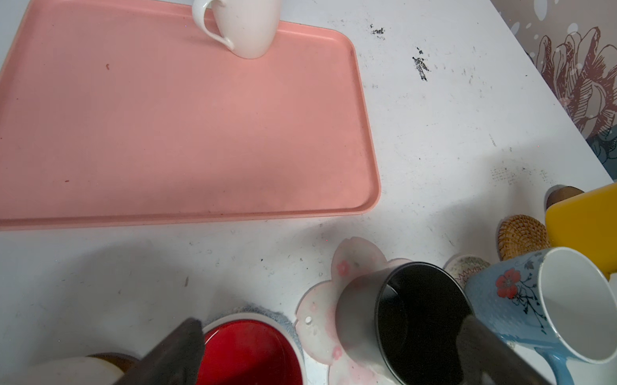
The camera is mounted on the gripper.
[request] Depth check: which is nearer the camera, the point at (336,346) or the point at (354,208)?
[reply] The point at (336,346)
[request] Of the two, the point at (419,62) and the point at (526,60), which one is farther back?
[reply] The point at (526,60)
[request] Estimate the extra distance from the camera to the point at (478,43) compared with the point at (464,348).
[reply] 38.8 centimeters
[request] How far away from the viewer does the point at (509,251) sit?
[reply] 32.9 centimeters
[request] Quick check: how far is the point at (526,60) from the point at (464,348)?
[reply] 63.4 centimeters
